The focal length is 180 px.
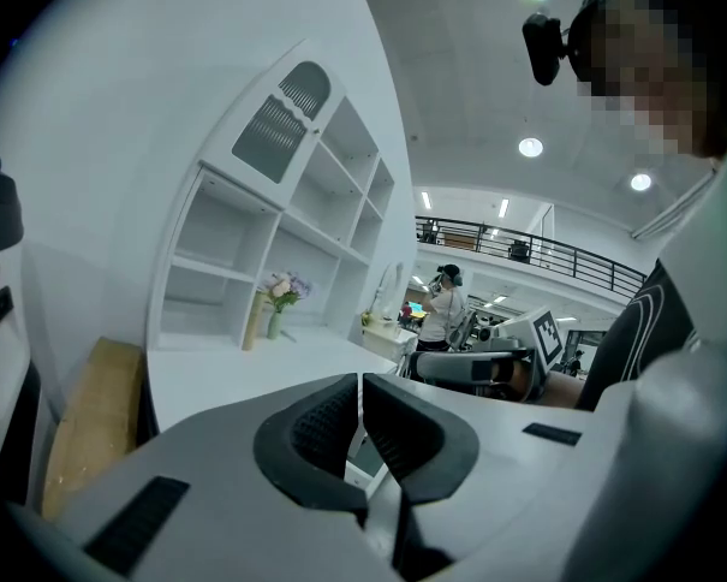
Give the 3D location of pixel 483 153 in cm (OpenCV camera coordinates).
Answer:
(297.7, -335.8, 333.1)

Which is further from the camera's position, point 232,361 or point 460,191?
point 460,191

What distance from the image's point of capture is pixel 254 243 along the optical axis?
610 millimetres

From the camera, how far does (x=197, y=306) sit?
586mm

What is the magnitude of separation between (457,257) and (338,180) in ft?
15.253

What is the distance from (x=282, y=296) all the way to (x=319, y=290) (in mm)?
489

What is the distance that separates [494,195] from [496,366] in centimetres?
602.2

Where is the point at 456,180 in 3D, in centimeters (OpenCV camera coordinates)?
(254.8, -299.6, 420.7)

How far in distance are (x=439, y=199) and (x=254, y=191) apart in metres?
6.040

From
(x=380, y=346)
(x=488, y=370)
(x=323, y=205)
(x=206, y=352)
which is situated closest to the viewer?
(x=488, y=370)

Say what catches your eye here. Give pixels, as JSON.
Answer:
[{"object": "person", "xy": [436, 312]}]

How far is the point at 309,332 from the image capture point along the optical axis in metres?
1.080

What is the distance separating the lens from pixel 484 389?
0.551 feet

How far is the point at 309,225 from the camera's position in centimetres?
69.6

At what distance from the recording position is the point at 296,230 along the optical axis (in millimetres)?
818

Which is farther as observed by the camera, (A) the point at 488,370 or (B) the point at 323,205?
(B) the point at 323,205

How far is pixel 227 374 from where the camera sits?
0.410 metres

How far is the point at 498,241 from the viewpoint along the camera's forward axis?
446.8 cm
